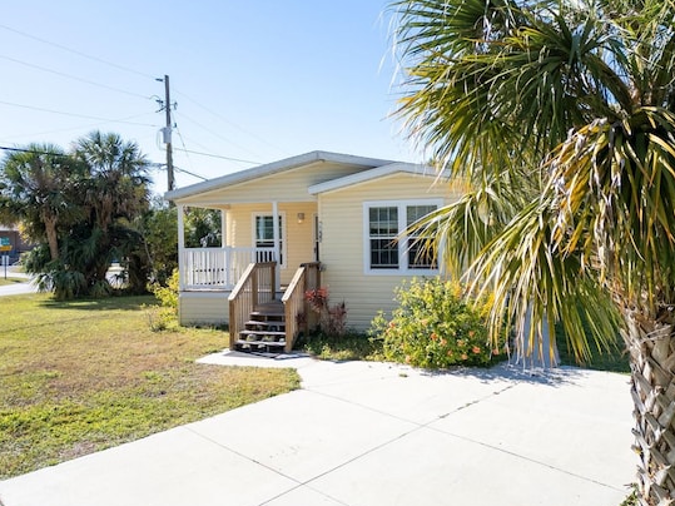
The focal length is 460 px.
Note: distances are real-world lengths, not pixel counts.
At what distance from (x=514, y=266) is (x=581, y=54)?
121cm

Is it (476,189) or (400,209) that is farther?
(400,209)

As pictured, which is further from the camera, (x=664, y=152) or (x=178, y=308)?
(x=178, y=308)

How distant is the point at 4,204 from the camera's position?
59.2 ft

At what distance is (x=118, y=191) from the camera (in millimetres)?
19600

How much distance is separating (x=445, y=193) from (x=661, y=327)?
23.8 ft

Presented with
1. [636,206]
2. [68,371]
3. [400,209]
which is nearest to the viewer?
[636,206]

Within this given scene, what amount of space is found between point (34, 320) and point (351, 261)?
9.36 m

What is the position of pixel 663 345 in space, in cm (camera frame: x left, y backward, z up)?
(-180, -253, -51)

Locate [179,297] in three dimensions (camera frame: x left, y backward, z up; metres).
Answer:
(4.04, -12.05, -1.13)

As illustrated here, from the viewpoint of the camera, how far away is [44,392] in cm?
657

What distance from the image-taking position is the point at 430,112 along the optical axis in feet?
9.59

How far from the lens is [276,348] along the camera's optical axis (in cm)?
918

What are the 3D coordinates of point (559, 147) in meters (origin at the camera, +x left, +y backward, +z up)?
(-1.13, -2.33, 0.54)

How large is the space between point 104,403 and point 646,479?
19.3ft

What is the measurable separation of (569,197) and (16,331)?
13144 mm

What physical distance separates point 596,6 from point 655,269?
72.5 inches

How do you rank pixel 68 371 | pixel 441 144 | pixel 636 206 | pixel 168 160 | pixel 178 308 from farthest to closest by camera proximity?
pixel 168 160, pixel 178 308, pixel 68 371, pixel 441 144, pixel 636 206

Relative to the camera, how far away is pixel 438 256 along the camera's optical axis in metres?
9.42

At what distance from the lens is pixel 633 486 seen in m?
3.64

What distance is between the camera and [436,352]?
738cm

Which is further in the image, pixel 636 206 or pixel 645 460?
pixel 645 460

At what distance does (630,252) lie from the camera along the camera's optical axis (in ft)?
6.49
